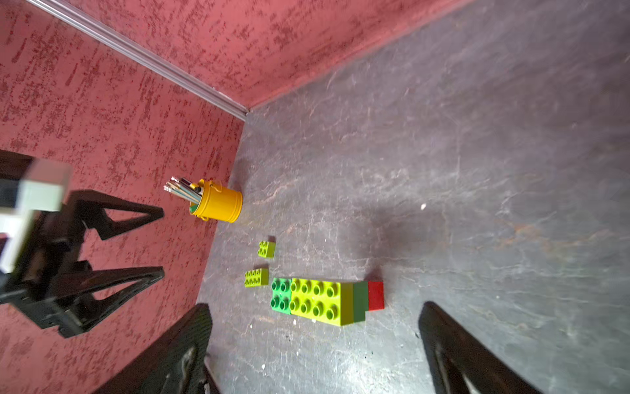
How far ahead, along the approach direction, is the lime square brick seen at x=265, y=247 from the gripper fingers in meters?
0.320 m
Does the end effector need a leftward or rightward shift to align with the lime square brick seen at x=265, y=247?
Left
